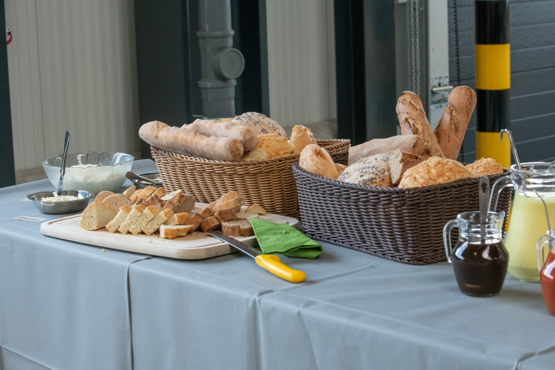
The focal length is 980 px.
Input: How far are the dark brown wicker basket at pixel (386, 214) and the bread knife at pixel (263, 259) from each other?
Output: ~0.24 meters
Input: Depth estimate for the bread knife, please.
Output: ~1.79 meters
Input: How far is the glass bowl at pixel (90, 170) from where the picture was taken?
Output: ~2.42 meters
Input: Does the baguette at pixel (190, 142) appear deeper in the image than the dark brown wicker basket at pixel (386, 214)?
Output: yep
Input: From the camera, how far is the light brown wicker basket at pixel (240, 177)?
Output: ~2.12 meters
